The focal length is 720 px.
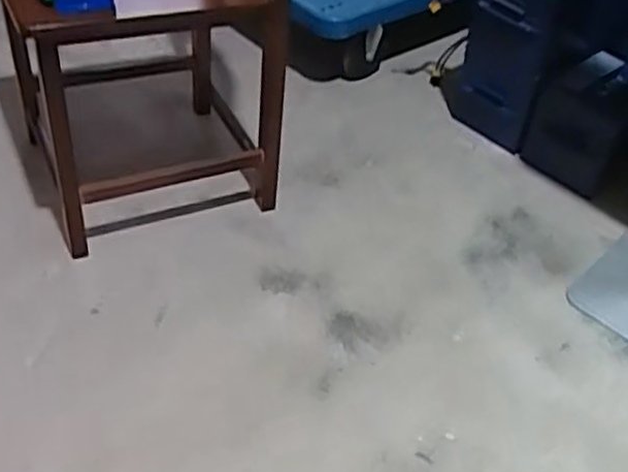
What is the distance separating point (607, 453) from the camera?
1004 millimetres

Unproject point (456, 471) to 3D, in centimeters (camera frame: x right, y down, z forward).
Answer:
(19.8, 32.8, 98.0)

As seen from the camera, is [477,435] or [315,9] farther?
[315,9]

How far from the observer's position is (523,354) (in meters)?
1.143

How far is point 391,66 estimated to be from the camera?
1.999 m

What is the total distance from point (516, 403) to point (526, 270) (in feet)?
1.117

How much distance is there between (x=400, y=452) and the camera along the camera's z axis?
1.001m

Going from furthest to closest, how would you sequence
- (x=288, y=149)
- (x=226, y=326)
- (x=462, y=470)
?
(x=288, y=149) > (x=226, y=326) > (x=462, y=470)

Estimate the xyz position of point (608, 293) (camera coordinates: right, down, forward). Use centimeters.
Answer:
(53.0, 10.3, 124.6)

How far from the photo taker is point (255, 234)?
136.5 cm

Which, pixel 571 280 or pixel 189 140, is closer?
pixel 571 280

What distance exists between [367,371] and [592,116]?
2.333ft

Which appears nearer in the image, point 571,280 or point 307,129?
point 571,280

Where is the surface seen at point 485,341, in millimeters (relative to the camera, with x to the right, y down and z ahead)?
(282, 173, 1161)

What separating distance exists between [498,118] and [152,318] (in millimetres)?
903

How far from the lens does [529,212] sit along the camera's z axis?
4.753ft

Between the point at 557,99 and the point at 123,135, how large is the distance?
35.24 inches

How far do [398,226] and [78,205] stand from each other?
566 mm

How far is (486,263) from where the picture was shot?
133.9 cm

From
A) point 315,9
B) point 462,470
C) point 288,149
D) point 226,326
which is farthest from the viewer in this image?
point 315,9

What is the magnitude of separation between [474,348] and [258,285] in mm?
378

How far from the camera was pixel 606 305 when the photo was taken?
4.020ft

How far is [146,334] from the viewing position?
3.945 ft
